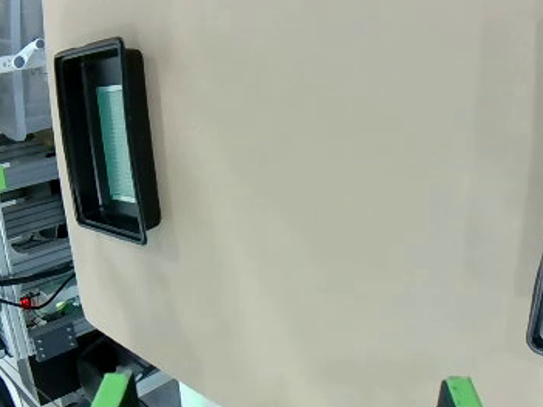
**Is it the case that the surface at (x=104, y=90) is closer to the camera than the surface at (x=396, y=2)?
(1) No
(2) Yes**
1

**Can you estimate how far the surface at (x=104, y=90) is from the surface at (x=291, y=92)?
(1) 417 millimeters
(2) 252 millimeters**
2

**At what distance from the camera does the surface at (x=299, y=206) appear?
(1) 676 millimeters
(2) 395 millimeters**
2

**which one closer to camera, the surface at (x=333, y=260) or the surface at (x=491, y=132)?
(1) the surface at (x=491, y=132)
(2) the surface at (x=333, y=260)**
1

